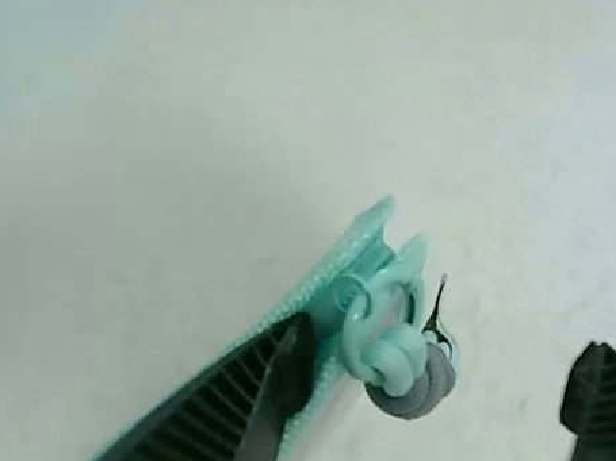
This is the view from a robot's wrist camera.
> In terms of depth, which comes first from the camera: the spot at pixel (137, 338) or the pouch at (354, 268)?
pouch at (354, 268)
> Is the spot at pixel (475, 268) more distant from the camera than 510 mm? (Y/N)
N
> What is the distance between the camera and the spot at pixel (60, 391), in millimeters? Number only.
307
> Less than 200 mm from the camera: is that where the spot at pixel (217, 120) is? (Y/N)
N
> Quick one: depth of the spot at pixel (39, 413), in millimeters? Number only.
308
